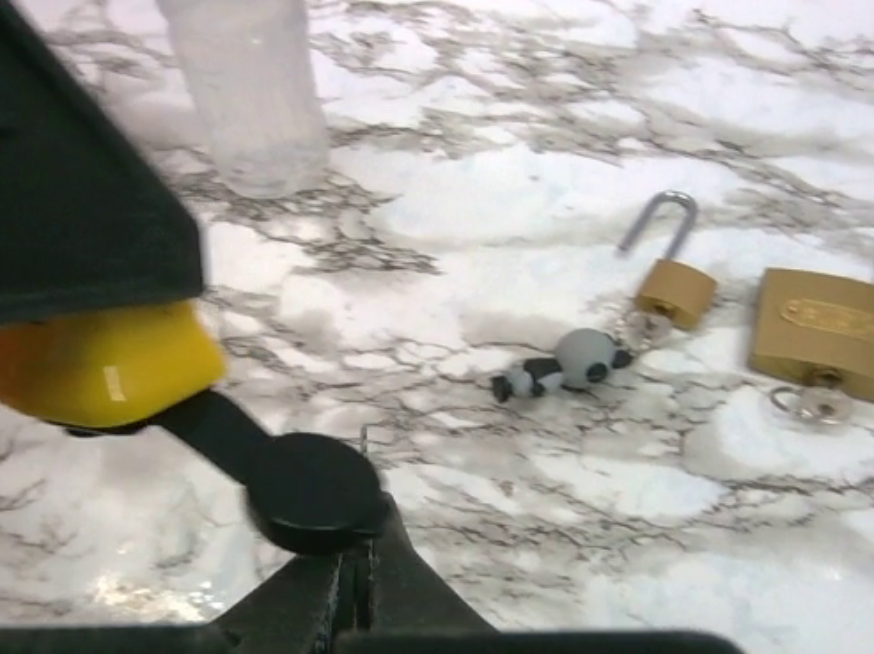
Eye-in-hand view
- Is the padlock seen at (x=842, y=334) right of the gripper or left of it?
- right
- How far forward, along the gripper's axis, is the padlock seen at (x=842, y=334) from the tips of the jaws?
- 134 mm
